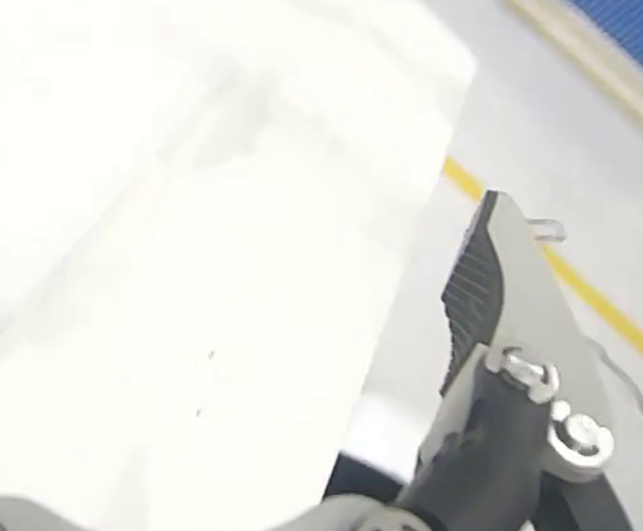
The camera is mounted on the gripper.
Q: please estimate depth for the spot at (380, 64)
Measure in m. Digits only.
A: 0.607
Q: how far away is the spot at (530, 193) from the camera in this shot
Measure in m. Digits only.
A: 2.217
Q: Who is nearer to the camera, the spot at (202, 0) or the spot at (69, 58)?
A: spot at (69, 58)
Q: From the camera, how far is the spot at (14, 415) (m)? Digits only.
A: 0.259
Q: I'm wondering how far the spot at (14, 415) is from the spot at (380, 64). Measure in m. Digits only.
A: 0.484
